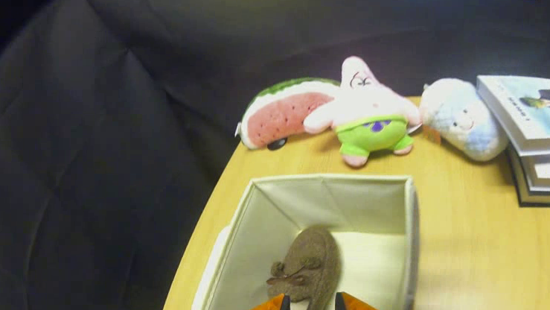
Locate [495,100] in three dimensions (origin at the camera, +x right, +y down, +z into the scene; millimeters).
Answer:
(303, -115, 238)

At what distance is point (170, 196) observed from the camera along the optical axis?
88.0 cm

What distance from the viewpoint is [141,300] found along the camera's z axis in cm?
62.9

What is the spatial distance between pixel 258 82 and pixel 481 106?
569 millimetres

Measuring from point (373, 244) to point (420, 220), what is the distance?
86 mm

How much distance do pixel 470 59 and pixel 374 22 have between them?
0.237 meters

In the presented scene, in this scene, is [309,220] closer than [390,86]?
Yes

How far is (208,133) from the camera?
0.981 meters

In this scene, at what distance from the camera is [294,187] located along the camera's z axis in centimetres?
27.9

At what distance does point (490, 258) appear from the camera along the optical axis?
7.94 inches

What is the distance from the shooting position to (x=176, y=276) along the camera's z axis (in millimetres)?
467

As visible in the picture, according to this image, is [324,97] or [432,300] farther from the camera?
[324,97]

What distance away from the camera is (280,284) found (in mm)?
272

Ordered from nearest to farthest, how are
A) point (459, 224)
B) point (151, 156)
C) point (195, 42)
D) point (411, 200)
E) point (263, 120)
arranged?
point (411, 200) → point (459, 224) → point (263, 120) → point (195, 42) → point (151, 156)

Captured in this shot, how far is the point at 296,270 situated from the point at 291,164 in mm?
302

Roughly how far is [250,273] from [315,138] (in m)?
0.398

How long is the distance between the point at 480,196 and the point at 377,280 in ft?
0.734

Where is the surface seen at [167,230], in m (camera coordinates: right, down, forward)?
(-0.423, 0.305, 0.834)

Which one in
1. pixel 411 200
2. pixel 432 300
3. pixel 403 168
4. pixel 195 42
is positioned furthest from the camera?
pixel 195 42

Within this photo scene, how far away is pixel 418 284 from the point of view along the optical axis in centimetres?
23.8

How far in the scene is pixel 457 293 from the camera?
0.647ft

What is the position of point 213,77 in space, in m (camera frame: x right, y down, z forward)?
(-0.203, -0.288, 0.737)

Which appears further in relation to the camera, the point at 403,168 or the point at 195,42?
the point at 195,42
